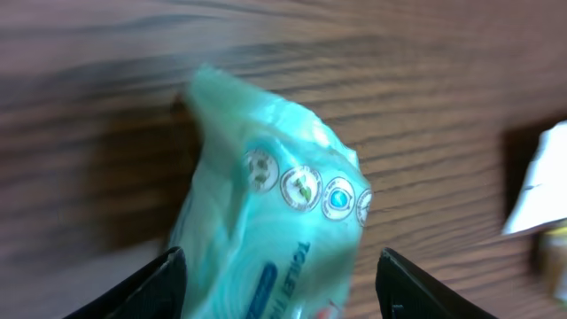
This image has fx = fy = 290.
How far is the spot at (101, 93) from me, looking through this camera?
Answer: 9.7 cm
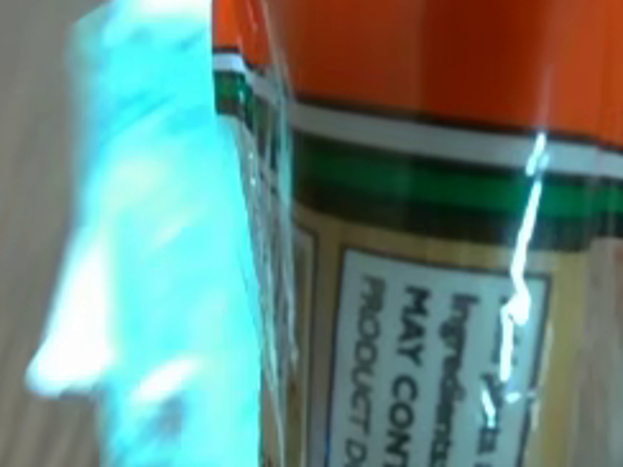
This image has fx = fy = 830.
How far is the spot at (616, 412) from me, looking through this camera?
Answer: 23.9 cm
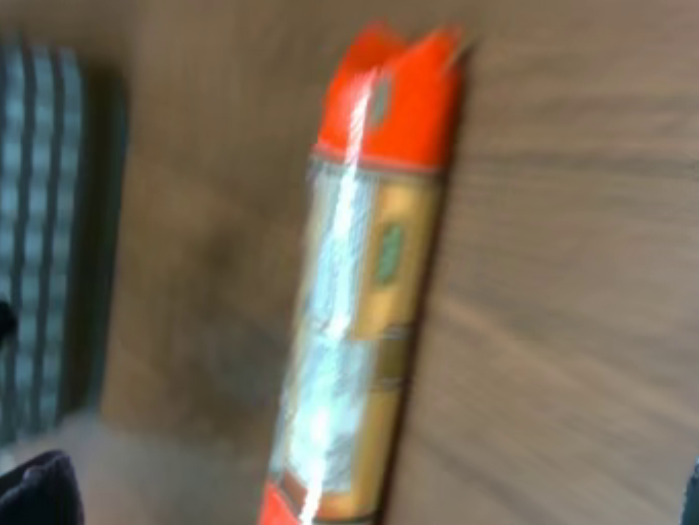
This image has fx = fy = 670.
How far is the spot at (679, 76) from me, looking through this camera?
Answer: 25.1 cm
